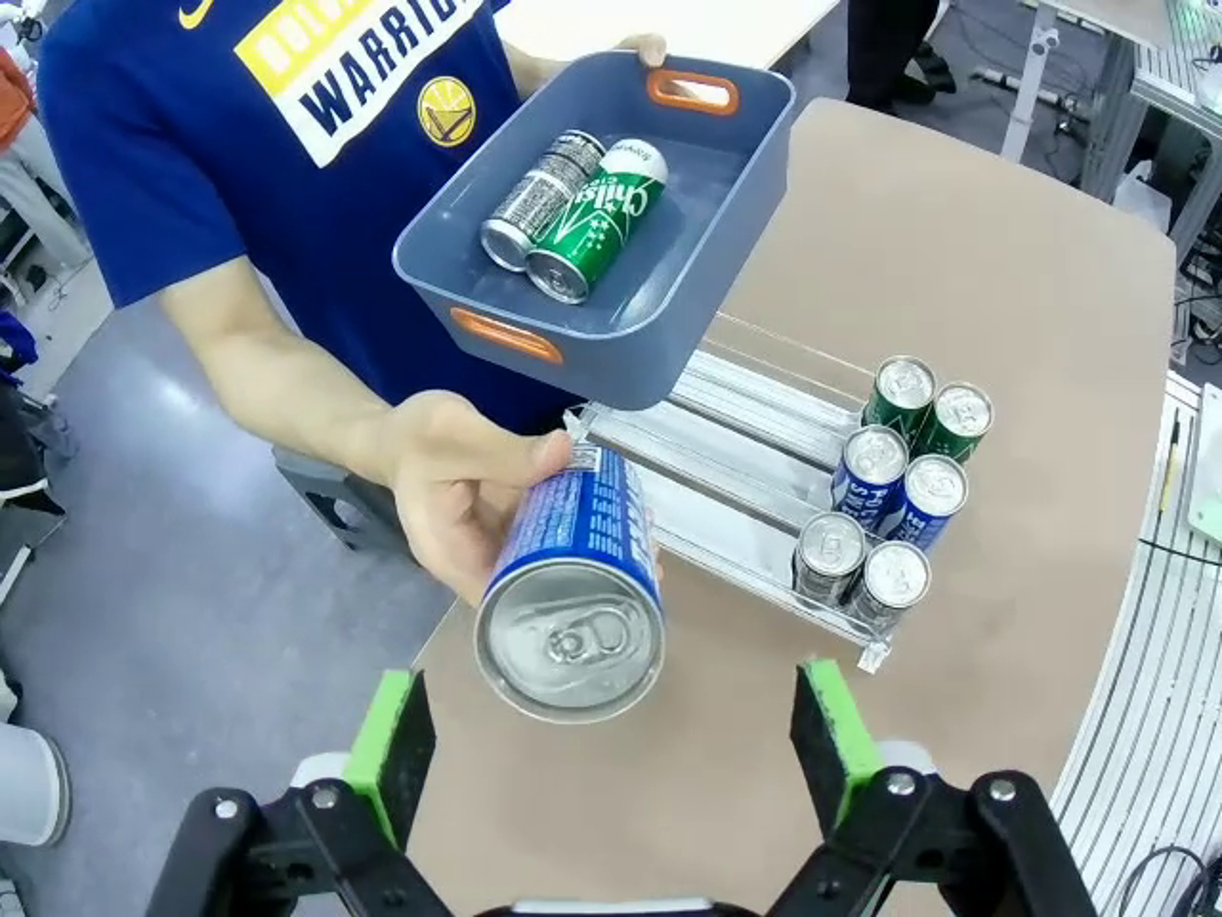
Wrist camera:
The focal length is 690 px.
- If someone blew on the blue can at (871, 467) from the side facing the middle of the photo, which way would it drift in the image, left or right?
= right
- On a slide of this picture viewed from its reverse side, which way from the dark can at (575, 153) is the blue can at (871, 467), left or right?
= left
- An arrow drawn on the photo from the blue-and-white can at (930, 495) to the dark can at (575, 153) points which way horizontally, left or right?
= left
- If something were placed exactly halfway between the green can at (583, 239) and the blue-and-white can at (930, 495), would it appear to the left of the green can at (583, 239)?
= no
